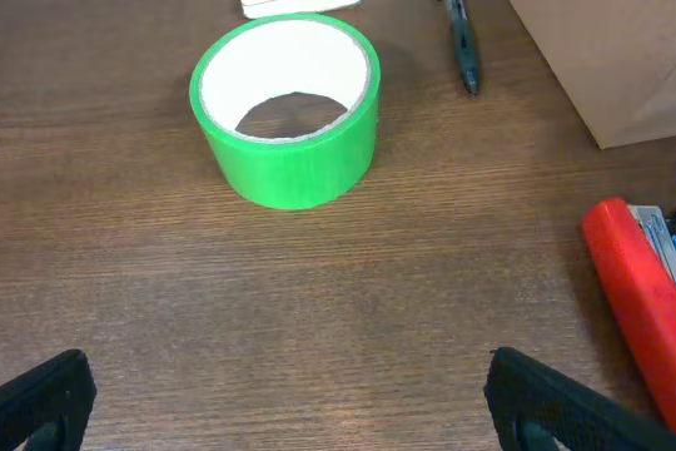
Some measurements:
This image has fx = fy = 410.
(1) Camera distance of the green tape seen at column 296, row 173?
[A] 12cm [B] 29cm [C] 18cm
Solution: C
(2) Check the wrist cam and decide if the hand goes up or down to aim at the green tape.
[A] down [B] up
Solution: B
